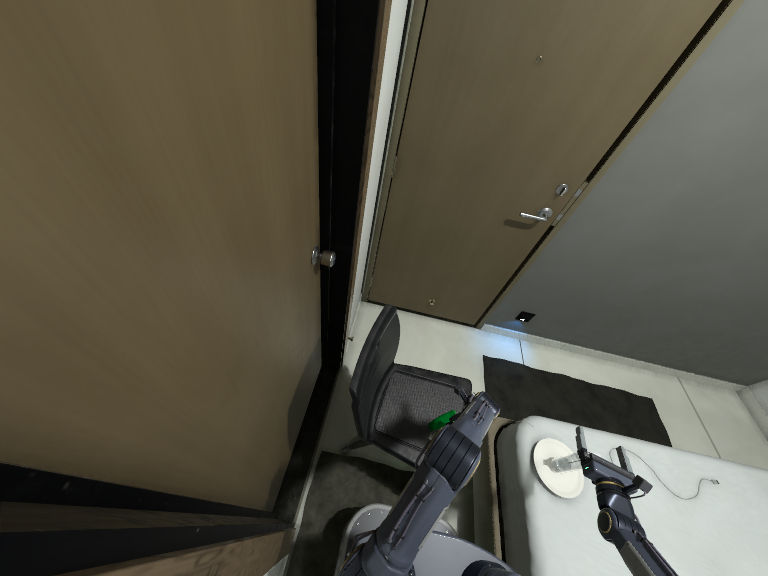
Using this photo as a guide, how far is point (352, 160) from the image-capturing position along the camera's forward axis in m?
0.739

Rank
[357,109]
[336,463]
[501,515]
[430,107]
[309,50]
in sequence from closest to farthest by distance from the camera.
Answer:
1. [309,50]
2. [357,109]
3. [430,107]
4. [501,515]
5. [336,463]

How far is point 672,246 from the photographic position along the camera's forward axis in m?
1.356

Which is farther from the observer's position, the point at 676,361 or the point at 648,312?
the point at 676,361

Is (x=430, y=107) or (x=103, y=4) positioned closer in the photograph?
(x=103, y=4)

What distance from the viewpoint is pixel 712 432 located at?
1.880 metres

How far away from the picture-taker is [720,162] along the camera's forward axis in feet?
3.510

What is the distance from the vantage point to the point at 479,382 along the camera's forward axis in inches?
72.20

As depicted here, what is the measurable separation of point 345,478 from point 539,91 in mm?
1822

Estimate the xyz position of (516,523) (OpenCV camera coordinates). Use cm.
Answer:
(49.8, 88.5, 106.8)

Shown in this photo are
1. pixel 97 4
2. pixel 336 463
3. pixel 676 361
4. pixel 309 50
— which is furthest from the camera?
pixel 676 361

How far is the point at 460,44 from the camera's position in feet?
3.100

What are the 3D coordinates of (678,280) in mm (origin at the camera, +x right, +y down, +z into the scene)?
(1547, -39, 1494)

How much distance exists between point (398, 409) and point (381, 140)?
1.089 meters

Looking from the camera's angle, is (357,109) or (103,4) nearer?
(103,4)

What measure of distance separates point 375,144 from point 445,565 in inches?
49.34

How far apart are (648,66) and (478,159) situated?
55.9 centimetres

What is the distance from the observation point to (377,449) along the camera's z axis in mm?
1498

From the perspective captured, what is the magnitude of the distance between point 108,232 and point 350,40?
567mm

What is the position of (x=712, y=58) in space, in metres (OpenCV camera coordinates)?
(1.007, -0.703, 0.871)

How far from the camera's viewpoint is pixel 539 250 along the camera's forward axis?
58.79 inches

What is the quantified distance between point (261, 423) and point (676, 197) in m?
1.783

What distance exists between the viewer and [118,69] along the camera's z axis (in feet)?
0.714
